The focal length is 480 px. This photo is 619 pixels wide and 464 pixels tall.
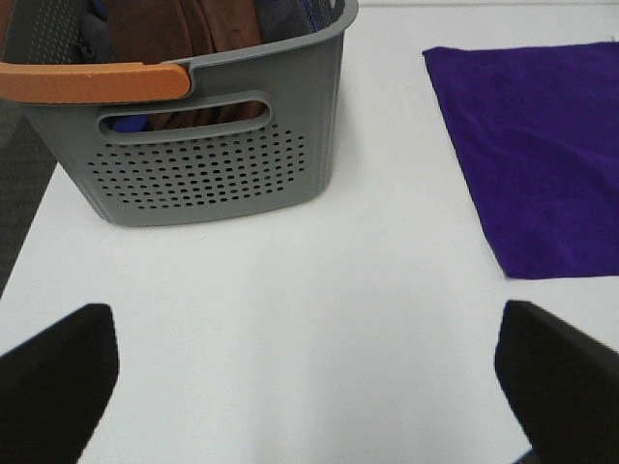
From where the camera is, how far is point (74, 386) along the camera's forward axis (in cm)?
10.0

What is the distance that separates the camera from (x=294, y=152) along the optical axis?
0.397 meters

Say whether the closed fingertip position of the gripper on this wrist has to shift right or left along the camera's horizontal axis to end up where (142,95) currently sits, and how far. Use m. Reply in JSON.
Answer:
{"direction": "left", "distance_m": 0.104}

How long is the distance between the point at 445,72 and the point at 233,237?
0.330m

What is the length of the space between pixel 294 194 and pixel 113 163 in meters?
0.159

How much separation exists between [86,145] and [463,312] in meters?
0.325

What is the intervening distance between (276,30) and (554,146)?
12.78 inches

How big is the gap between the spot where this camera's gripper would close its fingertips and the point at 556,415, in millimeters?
56

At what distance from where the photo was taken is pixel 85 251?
44.0cm

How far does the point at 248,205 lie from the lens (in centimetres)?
44.2

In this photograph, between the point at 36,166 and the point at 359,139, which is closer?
the point at 359,139

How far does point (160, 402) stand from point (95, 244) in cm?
16.3

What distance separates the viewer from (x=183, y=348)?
0.388 meters

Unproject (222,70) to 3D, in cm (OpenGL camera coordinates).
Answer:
(-5.4, 9.0, -30.6)

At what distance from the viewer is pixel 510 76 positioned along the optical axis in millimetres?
572

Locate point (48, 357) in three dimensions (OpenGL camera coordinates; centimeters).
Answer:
(-4.9, -2.8, -9.1)

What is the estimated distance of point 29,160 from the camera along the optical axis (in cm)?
143.2

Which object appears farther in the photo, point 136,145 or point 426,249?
point 426,249

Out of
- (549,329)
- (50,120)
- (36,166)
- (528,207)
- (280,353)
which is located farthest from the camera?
(36,166)

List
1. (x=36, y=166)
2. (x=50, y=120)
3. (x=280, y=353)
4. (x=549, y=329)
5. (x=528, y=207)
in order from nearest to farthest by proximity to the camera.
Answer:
(x=549, y=329) < (x=50, y=120) < (x=280, y=353) < (x=528, y=207) < (x=36, y=166)

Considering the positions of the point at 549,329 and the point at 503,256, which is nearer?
the point at 549,329

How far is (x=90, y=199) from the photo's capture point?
41.6 cm

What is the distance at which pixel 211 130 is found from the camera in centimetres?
35.0

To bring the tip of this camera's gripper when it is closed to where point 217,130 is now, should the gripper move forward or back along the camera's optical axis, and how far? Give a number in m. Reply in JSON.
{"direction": "forward", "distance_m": 0.229}

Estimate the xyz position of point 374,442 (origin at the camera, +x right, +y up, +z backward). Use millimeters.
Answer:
(48, -167, -347)

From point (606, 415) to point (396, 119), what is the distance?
0.475 metres

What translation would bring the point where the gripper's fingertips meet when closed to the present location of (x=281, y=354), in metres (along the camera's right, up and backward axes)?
(-0.021, -0.083, -0.263)
